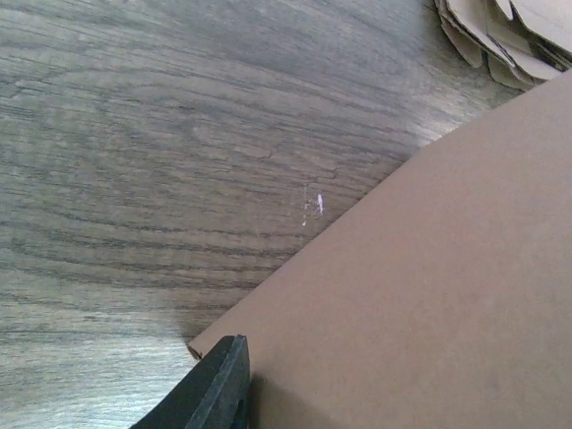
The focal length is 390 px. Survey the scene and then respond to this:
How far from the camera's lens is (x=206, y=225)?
0.205 m

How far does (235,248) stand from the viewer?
210mm

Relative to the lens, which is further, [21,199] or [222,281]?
[222,281]

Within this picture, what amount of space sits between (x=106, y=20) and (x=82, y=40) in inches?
0.69

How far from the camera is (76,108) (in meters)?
0.186

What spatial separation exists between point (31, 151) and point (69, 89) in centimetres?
3.5

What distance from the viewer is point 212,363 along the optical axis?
7.6 centimetres

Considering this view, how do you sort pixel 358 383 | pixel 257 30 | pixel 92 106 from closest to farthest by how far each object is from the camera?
pixel 358 383
pixel 92 106
pixel 257 30

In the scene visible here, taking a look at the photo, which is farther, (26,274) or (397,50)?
(397,50)

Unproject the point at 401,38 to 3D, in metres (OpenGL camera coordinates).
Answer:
(0.089, 0.135, -0.293)

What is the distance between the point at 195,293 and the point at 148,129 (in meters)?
0.087

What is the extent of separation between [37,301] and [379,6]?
29.0 centimetres

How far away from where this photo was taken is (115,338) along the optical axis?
7.04 inches

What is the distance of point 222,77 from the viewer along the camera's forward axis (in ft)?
0.728

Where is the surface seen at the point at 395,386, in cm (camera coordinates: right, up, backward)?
(2.0, -3.1, -6.8)

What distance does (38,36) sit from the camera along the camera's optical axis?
18.4cm

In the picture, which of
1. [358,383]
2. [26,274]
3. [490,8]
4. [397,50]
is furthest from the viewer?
[490,8]

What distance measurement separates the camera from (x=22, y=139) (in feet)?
0.572

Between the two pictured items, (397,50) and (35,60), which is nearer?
(35,60)

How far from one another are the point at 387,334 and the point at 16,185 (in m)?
0.170

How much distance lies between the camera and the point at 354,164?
0.255 metres

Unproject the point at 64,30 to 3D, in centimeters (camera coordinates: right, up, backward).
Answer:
(-10.7, 8.9, -18.9)

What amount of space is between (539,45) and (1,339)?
0.446m
